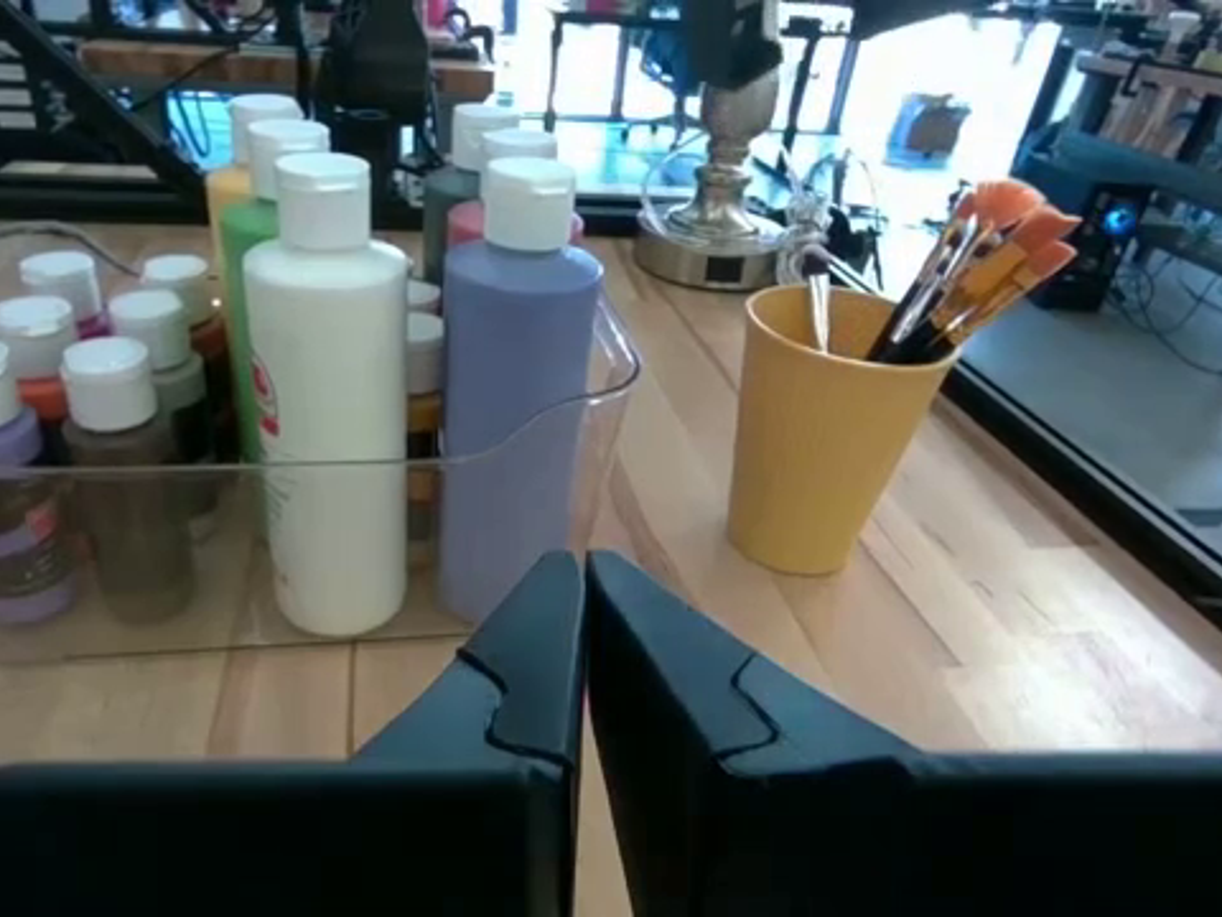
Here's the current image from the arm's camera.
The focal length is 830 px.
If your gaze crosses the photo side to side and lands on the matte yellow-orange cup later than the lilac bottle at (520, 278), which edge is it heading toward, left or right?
Right.
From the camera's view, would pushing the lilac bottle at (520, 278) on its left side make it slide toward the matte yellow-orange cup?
Yes.
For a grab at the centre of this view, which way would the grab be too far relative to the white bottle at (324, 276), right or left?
Right.
